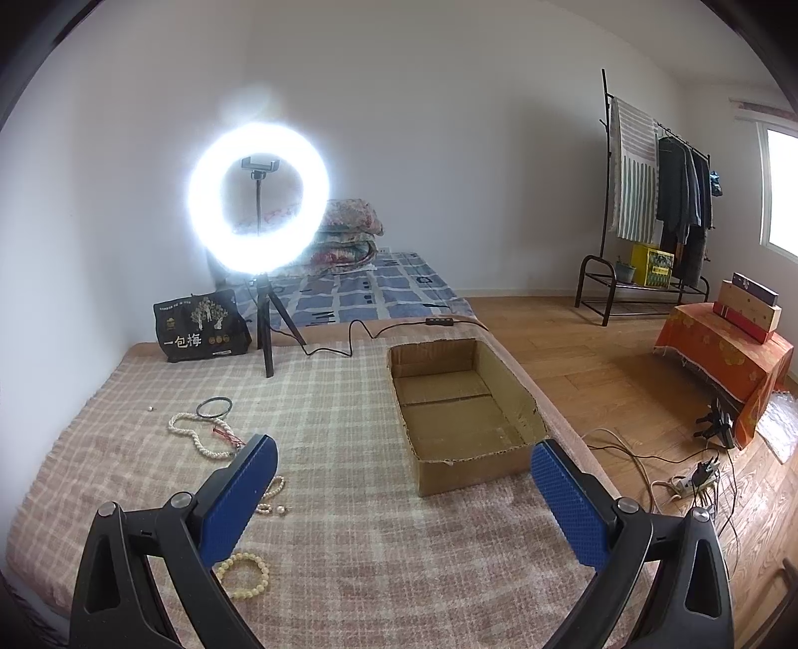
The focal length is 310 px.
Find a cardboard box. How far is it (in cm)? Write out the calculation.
Position in the image: (472, 422)
Edges: (404, 422), (530, 394)
Size in the image = sqrt((530 - 404)^2 + (422 - 394)^2) = 129 px
Actual size ≈ 18.3 cm
Distance from the camera = focal length * actual size / size in the image = 310 * 18.3 / 129 = 44.0 cm
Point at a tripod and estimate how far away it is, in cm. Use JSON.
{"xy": [267, 296], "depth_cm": 56.7}
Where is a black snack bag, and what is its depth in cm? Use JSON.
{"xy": [195, 327], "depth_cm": 58.7}
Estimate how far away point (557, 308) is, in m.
1.805
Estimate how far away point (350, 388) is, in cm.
52.5
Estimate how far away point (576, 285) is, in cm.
201.6
